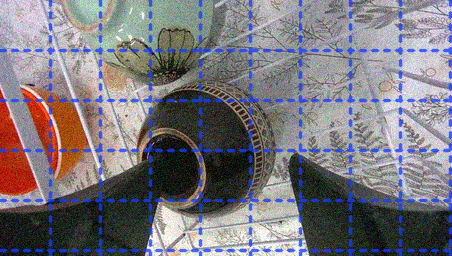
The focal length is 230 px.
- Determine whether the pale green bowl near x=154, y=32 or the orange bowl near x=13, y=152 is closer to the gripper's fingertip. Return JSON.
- {"result": "pale green bowl"}
